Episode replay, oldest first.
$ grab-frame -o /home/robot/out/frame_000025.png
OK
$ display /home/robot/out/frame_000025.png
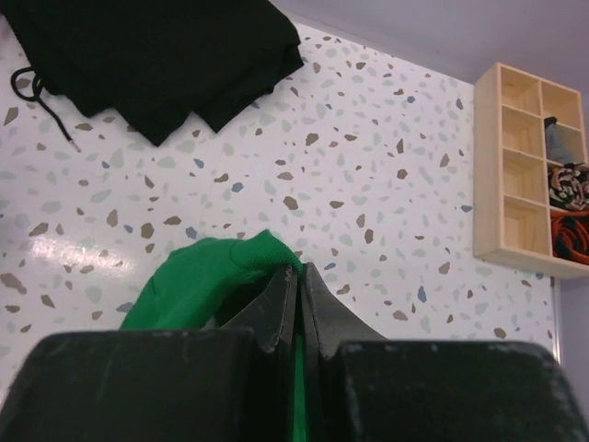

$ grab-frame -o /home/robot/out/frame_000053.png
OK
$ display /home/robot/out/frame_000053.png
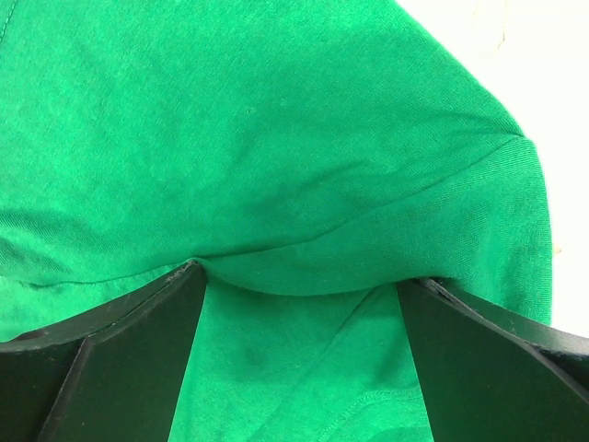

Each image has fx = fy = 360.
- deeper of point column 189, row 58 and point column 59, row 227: point column 59, row 227
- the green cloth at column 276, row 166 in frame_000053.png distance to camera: 0.124 meters
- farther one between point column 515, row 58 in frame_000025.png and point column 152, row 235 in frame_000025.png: point column 515, row 58 in frame_000025.png
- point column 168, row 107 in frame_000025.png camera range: 0.427 meters
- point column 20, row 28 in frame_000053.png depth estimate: 0.119 meters
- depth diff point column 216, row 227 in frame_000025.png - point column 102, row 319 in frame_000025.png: 0.057 meters
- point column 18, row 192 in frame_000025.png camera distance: 0.398 meters
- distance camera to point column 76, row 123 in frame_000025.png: 0.436 meters
